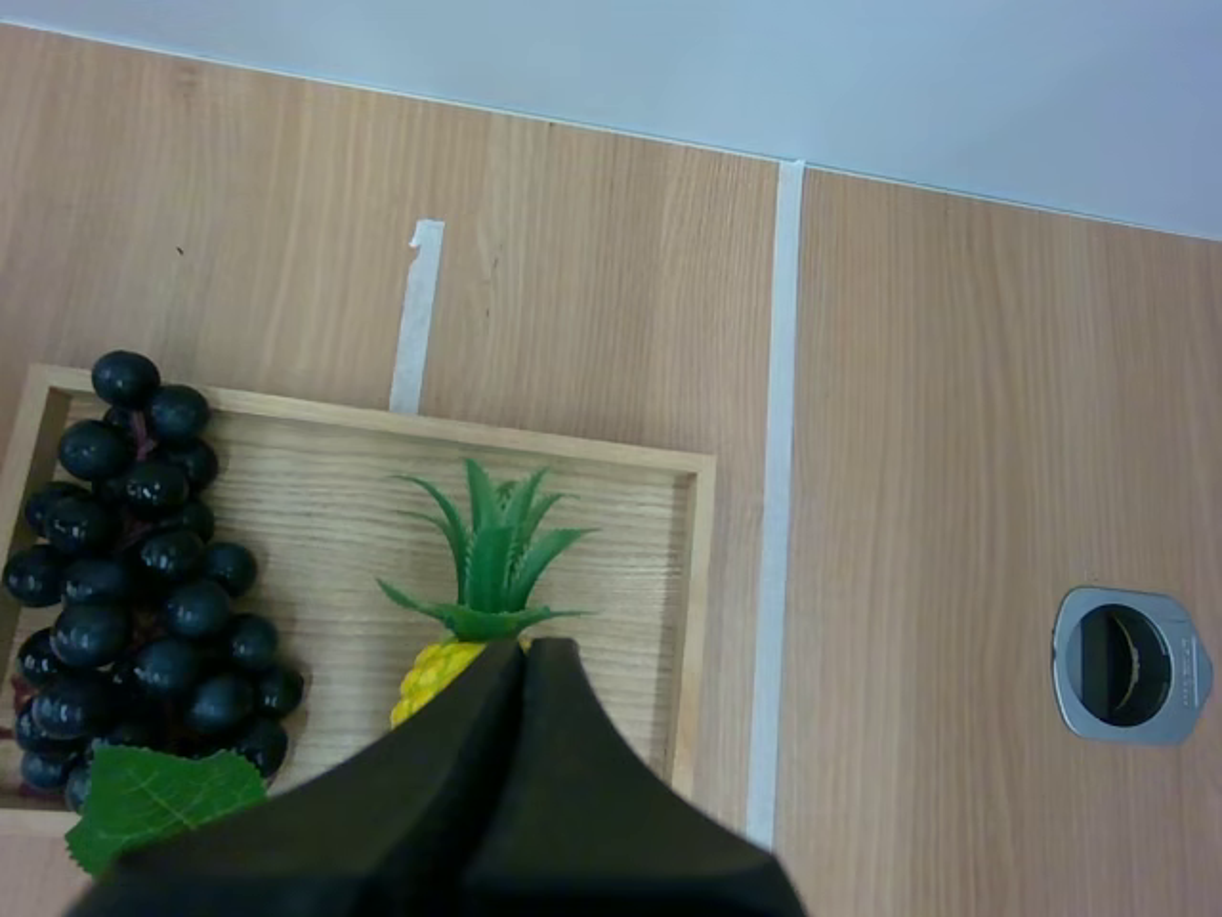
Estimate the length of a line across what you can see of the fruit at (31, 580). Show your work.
Physical size ~ 2.0 cm
Endpoints: (26, 604), (39, 544)
Size in pixels = sqrt((39 - 26)**2 + (604 - 544)**2) = 61 px
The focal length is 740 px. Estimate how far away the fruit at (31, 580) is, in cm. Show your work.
Distance = focal length * physical size / size in pixels = 740 * 2.0 / 61 = 24.3 cm
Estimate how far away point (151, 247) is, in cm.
30.9
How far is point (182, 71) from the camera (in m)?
0.323
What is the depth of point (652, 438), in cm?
32.8
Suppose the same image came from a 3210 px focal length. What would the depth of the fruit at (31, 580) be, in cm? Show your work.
Distance = focal length * physical size / size in pixels = 3210 * 2.0 / 61 = 105.2 cm
